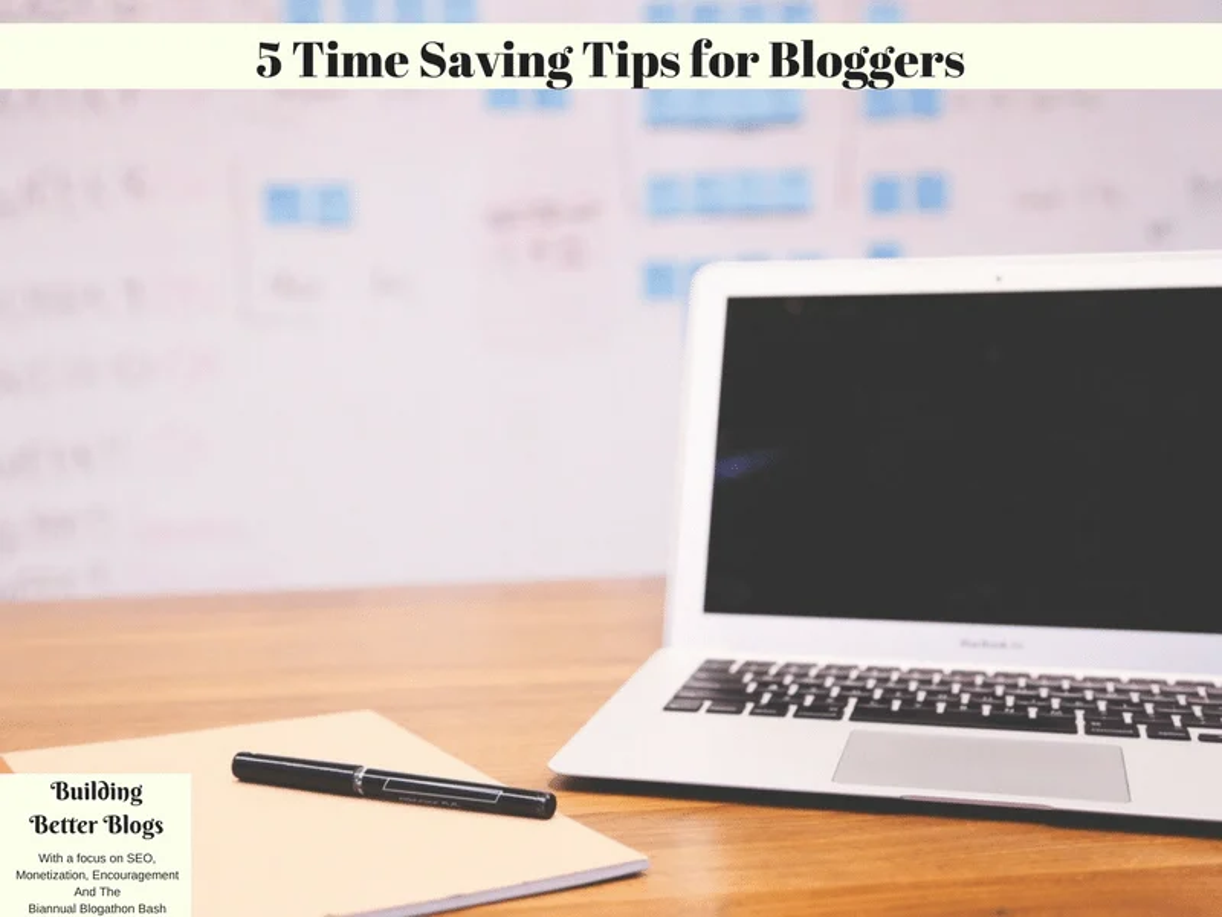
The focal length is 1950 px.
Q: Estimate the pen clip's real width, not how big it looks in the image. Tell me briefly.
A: 0.5 cm, roughly.
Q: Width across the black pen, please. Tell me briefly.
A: About 1.1 cm across.
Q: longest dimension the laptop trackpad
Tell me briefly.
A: Around 10.4 cm long.
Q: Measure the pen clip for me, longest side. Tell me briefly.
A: About 4.3 cm, I think.
